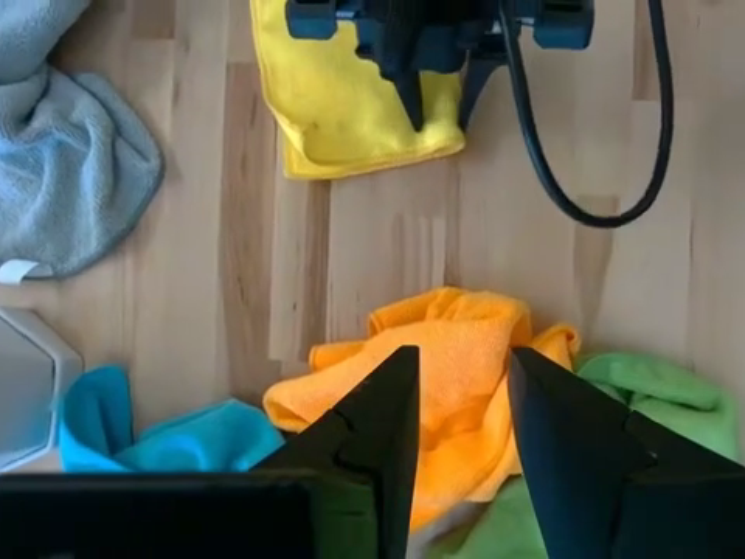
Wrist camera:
gripper-frame in-plane fingertip move to the yellow towel @ 351,137 (cm): left by 6.5, up by 3.1
gripper proximity winner the grey towel @ 47,152 vs the lime green towel @ 644,381: lime green towel
the small white tag lateral position vs fingertips (cm): left by 32.7
the light blue towel @ 224,437 offset above or below gripper aim (wrist camera) (cm): down by 17.0
gripper advance to level with the small white tag (cm): 26.7
TCP advance needed to reach the yellow towel @ 351,137 (cm): 28.3
the orange towel @ 464,325 distance (gripper tips) (cm): 19.9
the light blue towel @ 224,437 left-right relation to gripper: left
